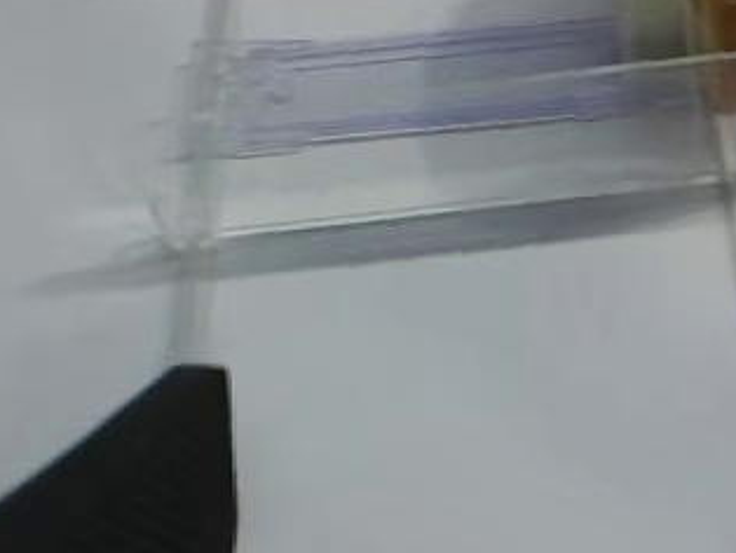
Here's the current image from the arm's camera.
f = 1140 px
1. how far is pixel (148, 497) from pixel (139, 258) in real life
24.9 cm
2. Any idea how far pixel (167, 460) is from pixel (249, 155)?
25.6 cm
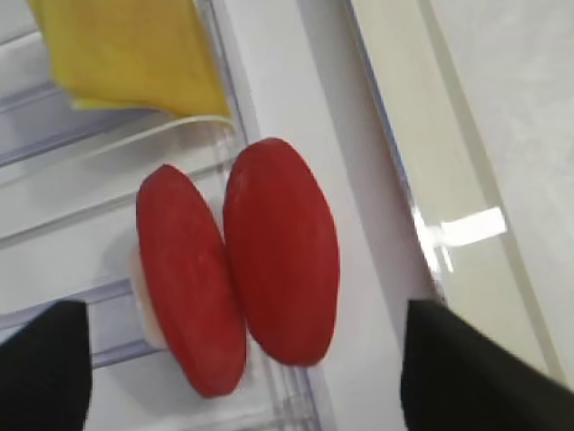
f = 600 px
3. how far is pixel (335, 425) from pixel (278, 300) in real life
7.5 cm
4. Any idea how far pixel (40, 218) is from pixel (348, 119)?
15.6 cm
